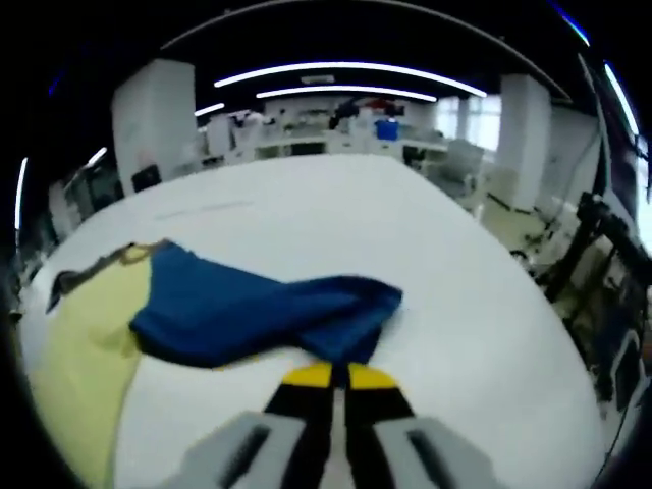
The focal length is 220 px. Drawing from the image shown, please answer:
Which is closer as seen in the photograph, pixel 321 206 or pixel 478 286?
pixel 478 286

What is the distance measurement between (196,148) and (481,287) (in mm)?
2925

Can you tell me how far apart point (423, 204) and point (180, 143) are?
3.35 metres

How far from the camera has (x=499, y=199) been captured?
2610mm

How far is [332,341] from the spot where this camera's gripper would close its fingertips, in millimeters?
14

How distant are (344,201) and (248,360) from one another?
322 mm

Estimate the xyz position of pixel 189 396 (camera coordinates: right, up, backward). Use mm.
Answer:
(-103, -93, -106)

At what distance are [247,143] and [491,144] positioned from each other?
15.825ft

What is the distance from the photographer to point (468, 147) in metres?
1.68

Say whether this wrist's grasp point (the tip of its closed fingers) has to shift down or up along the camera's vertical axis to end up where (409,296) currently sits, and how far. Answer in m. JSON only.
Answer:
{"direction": "up", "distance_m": 0.027}

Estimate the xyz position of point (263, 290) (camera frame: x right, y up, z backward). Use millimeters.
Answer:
(-63, -22, -183)

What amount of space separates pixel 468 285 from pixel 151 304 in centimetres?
34.0

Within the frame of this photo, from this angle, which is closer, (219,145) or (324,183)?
(324,183)

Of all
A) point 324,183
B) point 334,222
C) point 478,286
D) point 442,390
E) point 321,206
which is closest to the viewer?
point 442,390

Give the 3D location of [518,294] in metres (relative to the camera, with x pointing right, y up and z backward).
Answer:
(0.205, -0.033, -0.173)

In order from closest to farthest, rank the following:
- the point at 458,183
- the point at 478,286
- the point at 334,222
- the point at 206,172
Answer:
the point at 478,286
the point at 334,222
the point at 206,172
the point at 458,183

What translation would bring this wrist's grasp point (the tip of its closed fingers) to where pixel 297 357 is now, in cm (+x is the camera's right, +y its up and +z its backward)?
(-3.7, -0.9, -1.2)

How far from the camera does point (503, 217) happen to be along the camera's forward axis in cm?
233.1

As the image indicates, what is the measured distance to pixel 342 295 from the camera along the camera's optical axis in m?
0.16

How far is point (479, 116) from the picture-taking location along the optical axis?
10.948 feet

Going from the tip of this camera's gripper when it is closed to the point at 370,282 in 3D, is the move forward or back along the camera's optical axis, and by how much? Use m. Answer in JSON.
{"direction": "forward", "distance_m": 0.034}

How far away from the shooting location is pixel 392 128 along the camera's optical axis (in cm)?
199.3

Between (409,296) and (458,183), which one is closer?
(409,296)

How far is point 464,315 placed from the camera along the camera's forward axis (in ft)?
0.53

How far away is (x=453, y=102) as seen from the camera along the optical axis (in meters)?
3.94

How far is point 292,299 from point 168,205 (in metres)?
0.61

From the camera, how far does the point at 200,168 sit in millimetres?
2559
